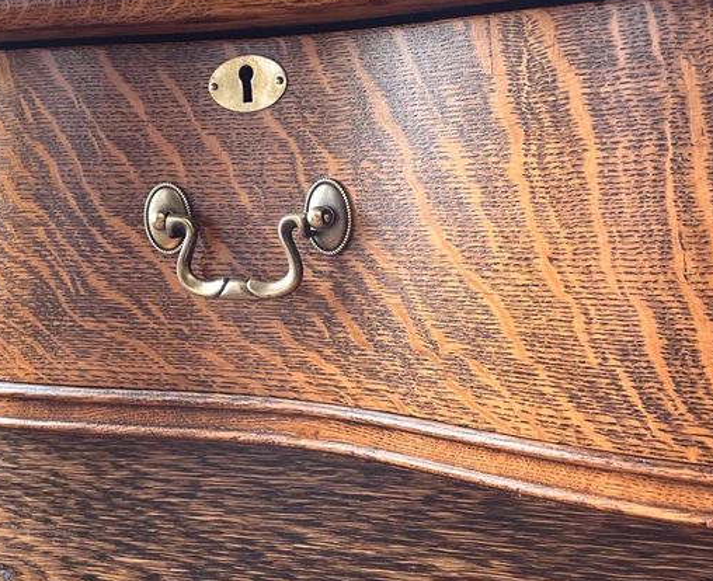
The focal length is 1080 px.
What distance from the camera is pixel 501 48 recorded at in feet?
1.30

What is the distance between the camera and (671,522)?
37cm

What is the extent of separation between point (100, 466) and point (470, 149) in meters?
0.26

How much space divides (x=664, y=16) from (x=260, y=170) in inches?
7.2

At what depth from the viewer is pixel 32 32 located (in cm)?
49

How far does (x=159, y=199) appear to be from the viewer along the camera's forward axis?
486 millimetres

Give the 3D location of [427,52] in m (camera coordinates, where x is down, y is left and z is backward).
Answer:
(-0.09, -0.03, -0.42)

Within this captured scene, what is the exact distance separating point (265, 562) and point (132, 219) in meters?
0.17

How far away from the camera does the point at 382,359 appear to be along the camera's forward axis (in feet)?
1.46

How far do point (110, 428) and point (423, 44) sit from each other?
0.77 ft

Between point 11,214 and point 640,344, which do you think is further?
point 11,214

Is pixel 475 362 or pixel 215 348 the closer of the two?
pixel 475 362

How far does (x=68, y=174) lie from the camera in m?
0.51

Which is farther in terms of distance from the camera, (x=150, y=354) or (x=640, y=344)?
(x=150, y=354)

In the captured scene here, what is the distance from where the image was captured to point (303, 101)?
0.45 metres

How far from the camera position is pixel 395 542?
0.47 metres

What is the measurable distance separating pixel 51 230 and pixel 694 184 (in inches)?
11.8

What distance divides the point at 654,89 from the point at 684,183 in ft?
0.11

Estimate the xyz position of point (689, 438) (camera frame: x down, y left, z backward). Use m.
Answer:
(0.05, -0.11, -0.37)

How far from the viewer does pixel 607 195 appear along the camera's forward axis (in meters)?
0.38

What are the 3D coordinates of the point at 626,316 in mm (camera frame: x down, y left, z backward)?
(9, -93, -377)
